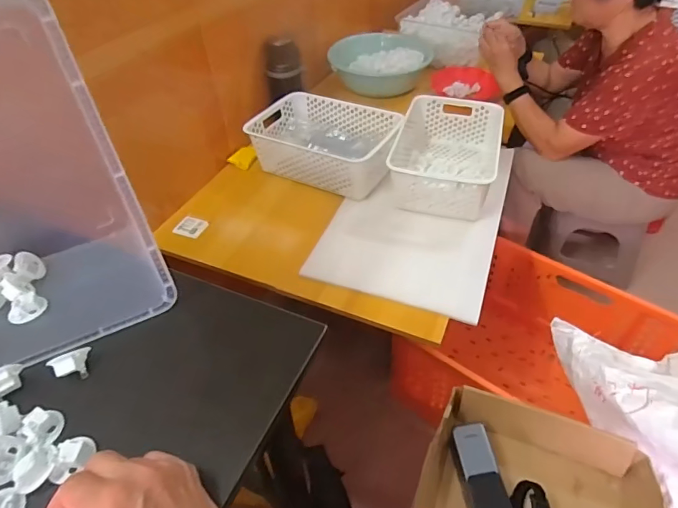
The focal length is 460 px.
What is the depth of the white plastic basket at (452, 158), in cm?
97.8
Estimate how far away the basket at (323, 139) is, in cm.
102.6
